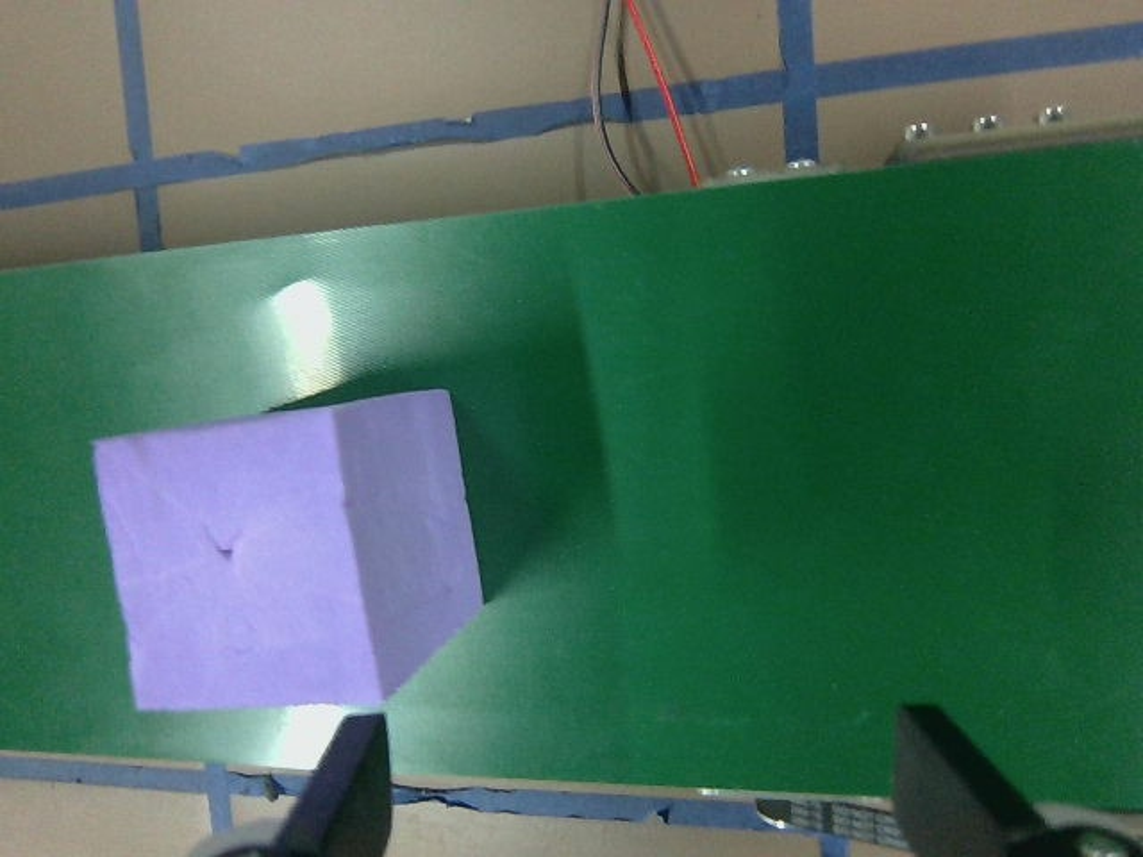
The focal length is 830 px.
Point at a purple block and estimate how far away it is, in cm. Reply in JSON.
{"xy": [288, 556], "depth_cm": 16.3}
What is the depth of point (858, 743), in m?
0.200
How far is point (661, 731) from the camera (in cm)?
21.1
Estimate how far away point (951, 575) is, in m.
0.193
